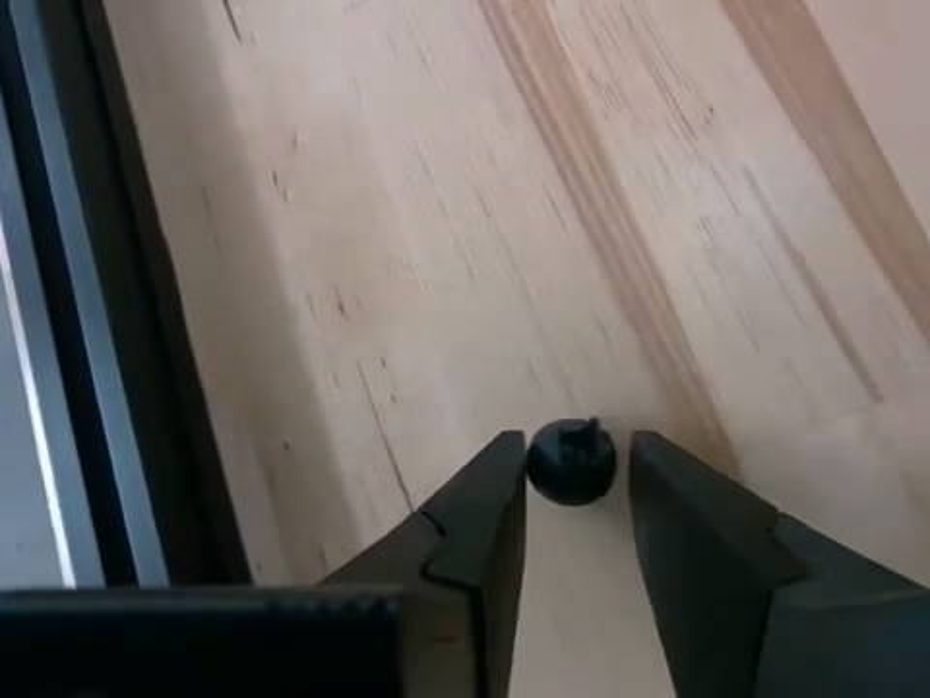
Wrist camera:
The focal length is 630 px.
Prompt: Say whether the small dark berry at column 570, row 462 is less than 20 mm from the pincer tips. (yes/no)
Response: yes

